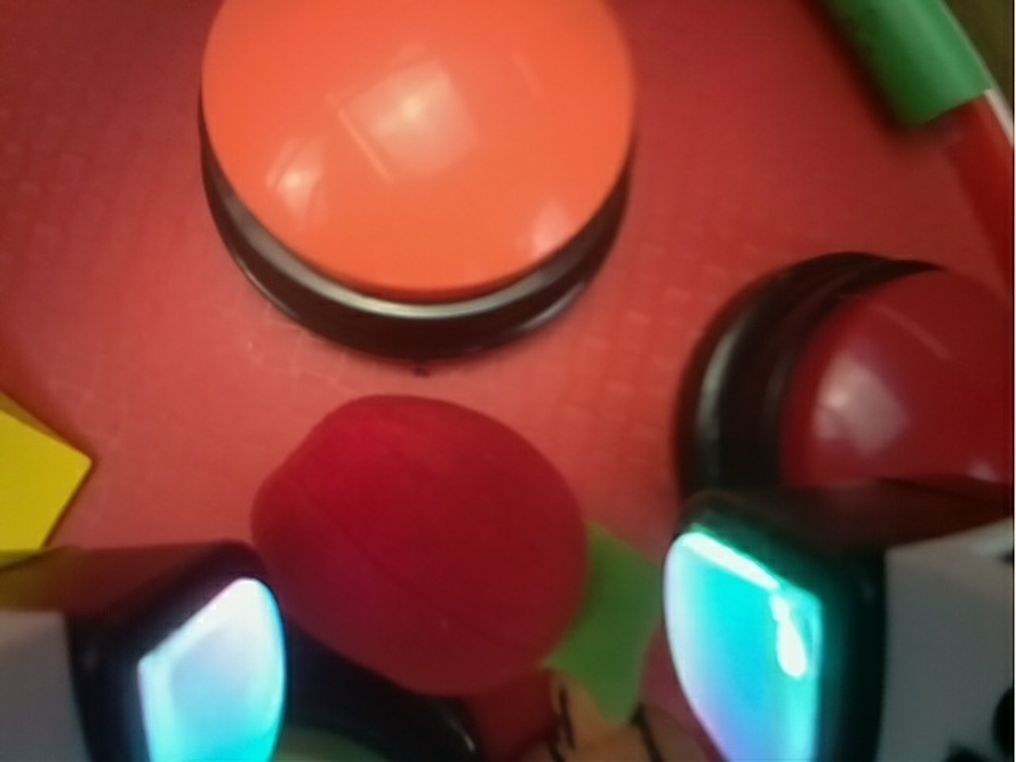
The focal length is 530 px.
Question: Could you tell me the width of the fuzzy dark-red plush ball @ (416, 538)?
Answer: Approximately 5.0 cm.

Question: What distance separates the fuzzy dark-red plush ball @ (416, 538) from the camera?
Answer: Approximately 7.2 cm.

